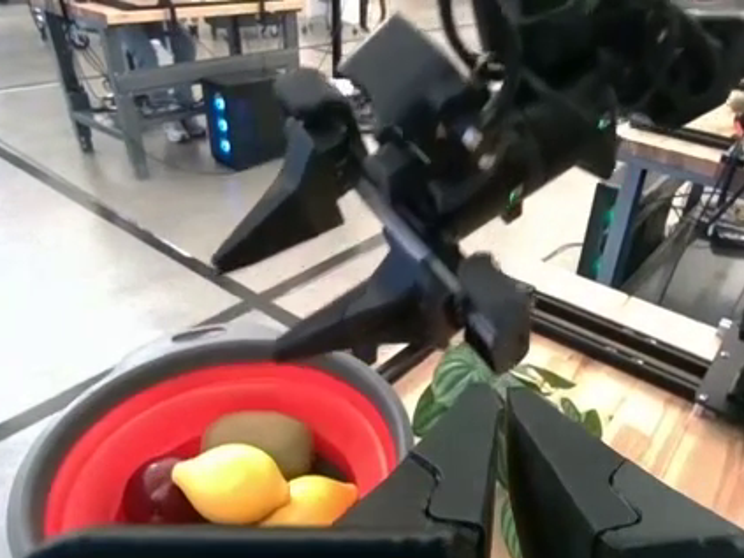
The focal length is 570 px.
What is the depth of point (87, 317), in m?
2.101
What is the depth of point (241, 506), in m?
0.299
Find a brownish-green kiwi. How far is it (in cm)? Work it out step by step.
Location: (257, 439)
Endpoints: (216, 422), (314, 455)
Span in the image = √((314 − 216)² + (455 − 422)²) = 103 px
True span ≈ 6.5 cm
Depth = focal length × true span ÷ span in the image = 570 × 6.5 ÷ 103 = 36.0 cm
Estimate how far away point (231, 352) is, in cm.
37.7
